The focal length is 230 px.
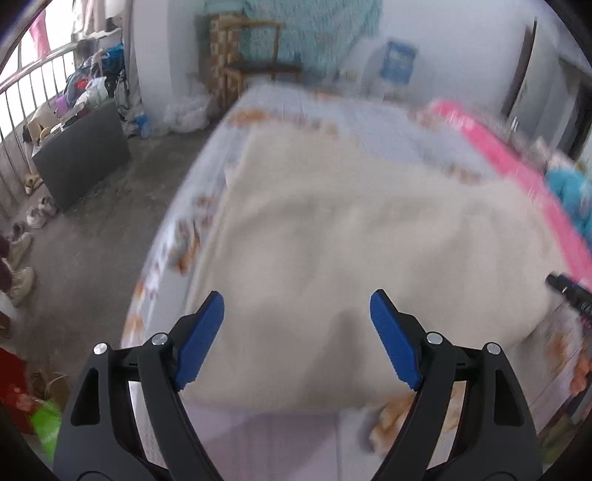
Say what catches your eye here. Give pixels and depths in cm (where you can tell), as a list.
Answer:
- large cream garment (352, 237): 17.2 cm
- wooden chair (252, 70): 96.4 cm
- dark panel (81, 155)

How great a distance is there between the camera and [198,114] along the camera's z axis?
1.195 m

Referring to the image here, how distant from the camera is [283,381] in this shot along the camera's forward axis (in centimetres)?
10.7

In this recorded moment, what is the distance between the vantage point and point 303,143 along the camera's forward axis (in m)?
0.217

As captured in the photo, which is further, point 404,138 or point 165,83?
point 165,83

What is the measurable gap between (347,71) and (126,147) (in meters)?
1.733

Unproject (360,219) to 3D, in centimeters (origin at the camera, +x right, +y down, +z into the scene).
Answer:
(5.2, -1.3, 18.2)

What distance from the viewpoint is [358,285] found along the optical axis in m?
0.148

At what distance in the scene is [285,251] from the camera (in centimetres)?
15.7

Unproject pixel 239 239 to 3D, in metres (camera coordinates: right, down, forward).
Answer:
(-0.041, 0.003, 0.158)

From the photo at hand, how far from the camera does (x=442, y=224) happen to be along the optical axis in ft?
0.558

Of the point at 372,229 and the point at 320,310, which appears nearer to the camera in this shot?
the point at 320,310

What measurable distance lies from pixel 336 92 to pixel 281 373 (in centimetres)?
203.3

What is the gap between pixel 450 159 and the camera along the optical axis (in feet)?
1.199

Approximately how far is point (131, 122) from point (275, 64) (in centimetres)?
107.7

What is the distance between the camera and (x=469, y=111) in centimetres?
58.7

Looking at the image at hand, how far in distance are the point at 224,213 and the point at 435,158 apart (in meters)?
0.383

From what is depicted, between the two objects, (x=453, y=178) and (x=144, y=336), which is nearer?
(x=144, y=336)
